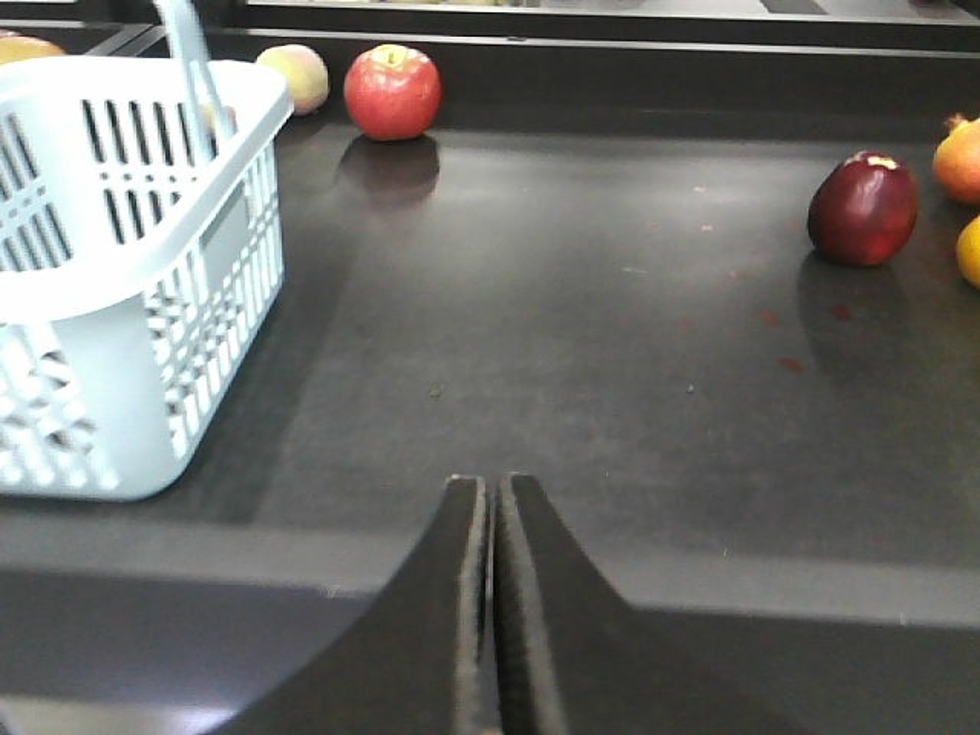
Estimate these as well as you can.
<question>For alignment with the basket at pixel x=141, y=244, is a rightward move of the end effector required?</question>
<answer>nope</answer>
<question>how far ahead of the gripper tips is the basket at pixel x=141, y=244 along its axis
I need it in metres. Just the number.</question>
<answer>0.215</answer>
